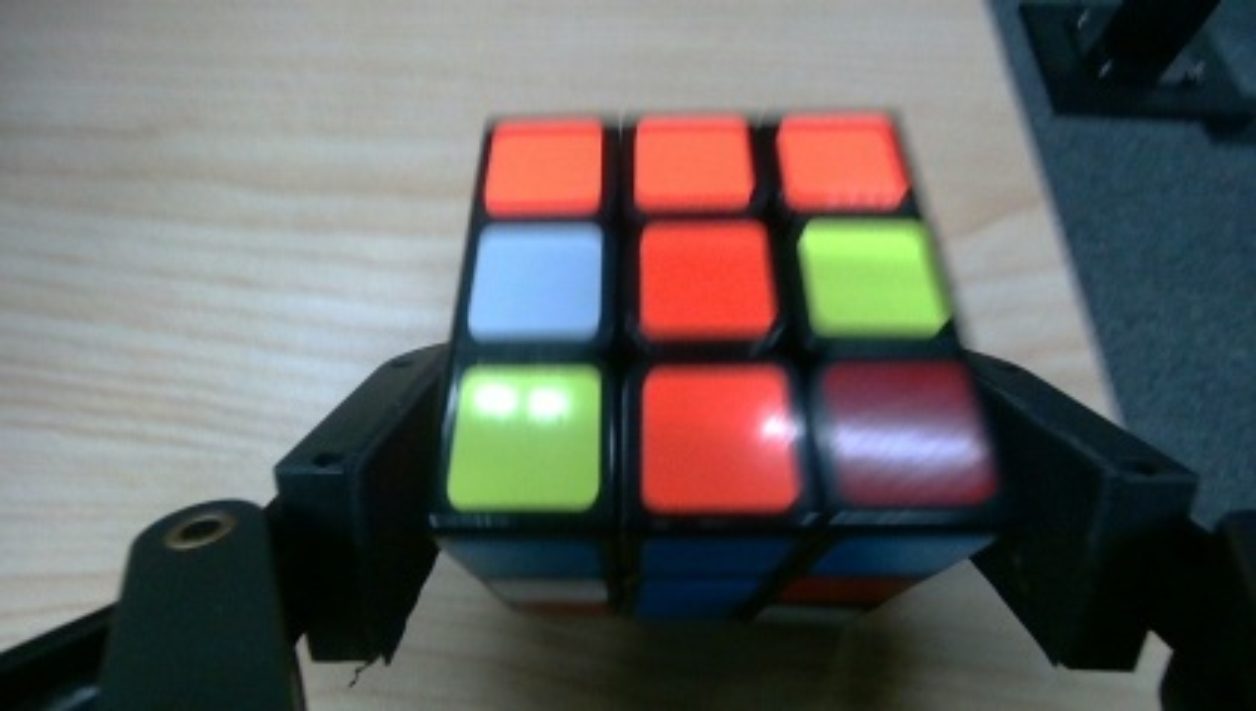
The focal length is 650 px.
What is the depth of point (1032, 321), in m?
0.135
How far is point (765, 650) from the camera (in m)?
0.104
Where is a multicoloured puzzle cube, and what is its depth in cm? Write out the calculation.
Pixel: (706, 315)
Edges: (451, 372), (964, 362)
Span in pixels = sqrt((964 - 451)^2 + (372 - 362)^2) = 513 px
Real span ≈ 4.9 cm
Distance = focal length * real span / span in pixels = 650 * 4.9 / 513 = 6.2 cm
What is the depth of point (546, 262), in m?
0.066
